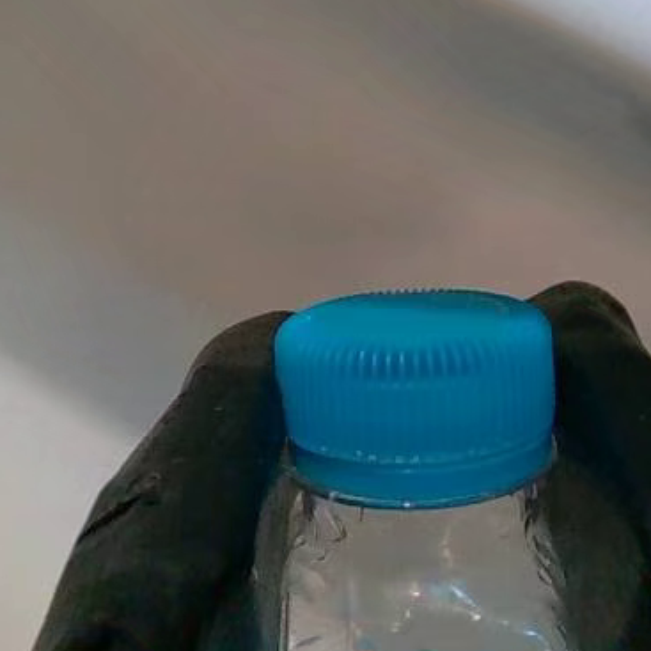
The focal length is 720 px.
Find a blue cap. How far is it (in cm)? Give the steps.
Position in the image: (414, 400)
Edges: (282, 407), (556, 391)
Size in pixels = √((556 − 282)² + (407 − 391)²) = 274 px
Physical size ≈ 2.9 cm
Depth = focal length × physical size ÷ size in pixels = 720 × 2.9 ÷ 274 = 7.6 cm
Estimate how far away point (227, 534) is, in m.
0.060
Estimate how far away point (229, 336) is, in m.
0.081
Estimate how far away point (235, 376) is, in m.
0.073
